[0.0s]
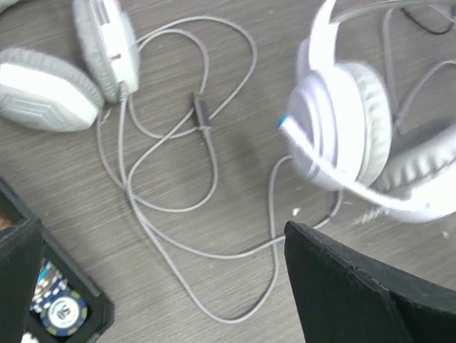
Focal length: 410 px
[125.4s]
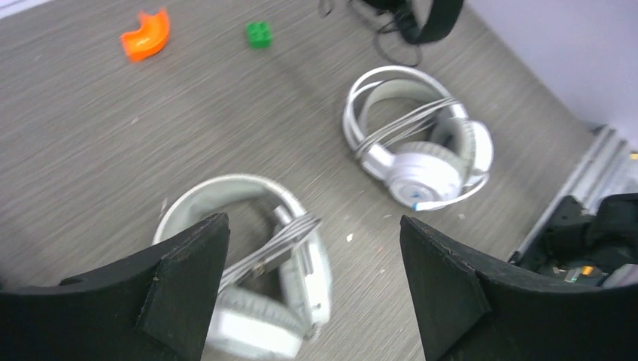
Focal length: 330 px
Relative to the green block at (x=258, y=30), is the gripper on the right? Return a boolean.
true
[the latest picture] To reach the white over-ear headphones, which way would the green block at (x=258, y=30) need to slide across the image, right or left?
right
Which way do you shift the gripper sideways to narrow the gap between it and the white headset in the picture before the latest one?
left
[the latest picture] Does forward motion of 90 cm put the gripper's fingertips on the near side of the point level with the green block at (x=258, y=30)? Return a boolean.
false
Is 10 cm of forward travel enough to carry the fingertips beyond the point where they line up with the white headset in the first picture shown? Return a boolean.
false
